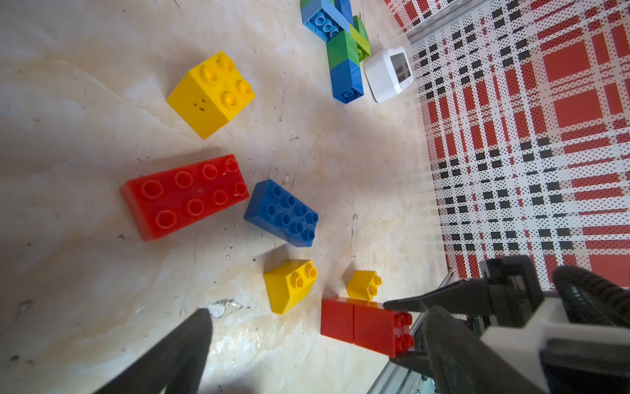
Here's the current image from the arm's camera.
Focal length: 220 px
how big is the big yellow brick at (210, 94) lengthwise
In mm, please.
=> 47 mm.
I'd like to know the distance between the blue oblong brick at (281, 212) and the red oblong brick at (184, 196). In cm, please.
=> 7.3 cm.
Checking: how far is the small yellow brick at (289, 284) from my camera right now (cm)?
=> 16.6 cm.
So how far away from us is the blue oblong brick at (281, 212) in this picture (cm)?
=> 18.3 cm.
